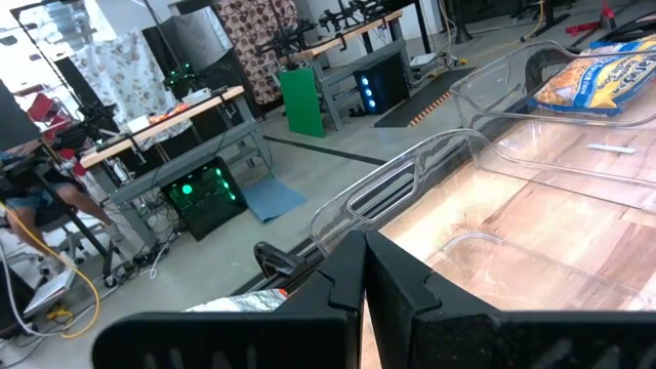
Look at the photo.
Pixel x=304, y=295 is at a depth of 2.5 in.
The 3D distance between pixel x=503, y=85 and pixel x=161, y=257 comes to 102.7 in.
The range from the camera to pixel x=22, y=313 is 90.4 in.
